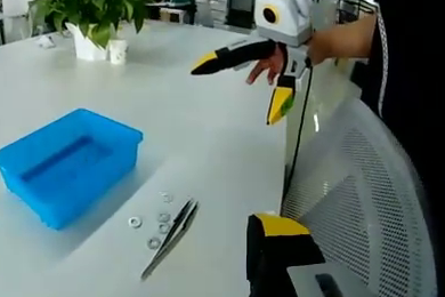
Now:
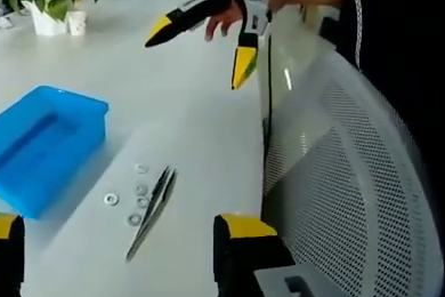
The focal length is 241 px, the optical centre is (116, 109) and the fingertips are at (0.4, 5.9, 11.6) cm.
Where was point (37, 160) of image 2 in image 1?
[68, 177]
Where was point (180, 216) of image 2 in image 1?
[199, 243]
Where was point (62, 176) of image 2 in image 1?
[90, 195]
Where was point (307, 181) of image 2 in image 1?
[320, 223]
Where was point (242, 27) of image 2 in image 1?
[282, 70]
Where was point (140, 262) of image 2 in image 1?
[155, 281]
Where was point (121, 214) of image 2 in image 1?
[142, 236]
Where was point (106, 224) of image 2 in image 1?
[127, 244]
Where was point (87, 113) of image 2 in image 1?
[121, 140]
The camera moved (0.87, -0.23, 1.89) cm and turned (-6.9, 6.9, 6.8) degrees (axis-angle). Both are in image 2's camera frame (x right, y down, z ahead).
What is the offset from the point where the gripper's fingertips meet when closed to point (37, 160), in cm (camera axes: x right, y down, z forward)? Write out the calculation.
In image 1: (68, 177)
Lens distortion: small
Corrected for the turn = (68, 177) rotated by (6.9, -6.9, -6.8) degrees = (46, 155)
Disparity in x = 46 - 37 = 9 px, too small to triangulate
Depth ≈ 29.1 cm
Right of the camera ≈ -10.1 cm
Down from the camera ≈ 6.5 cm
From the fingertips = (right, down, depth) - fingertips = (-10.1, 6.5, 29.1) - (0.4, 5.9, 11.6) = (-10.5, 0.6, 17.5) cm
Would closing now pinch that exact spot? no
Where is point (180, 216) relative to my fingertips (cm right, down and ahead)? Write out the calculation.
In image 1: (199, 243)
Lens distortion: too large to triangulate
Depth ≈ 22.4 cm
Right of the camera ≈ 6.6 cm
Down from the camera ≈ 10.9 cm
From the fingertips = (right, down, depth) - fingertips = (6.6, 10.9, 22.4) - (0.4, 5.9, 11.6) = (6.2, 5.0, 10.8) cm
Would closing now pinch that exact spot? no
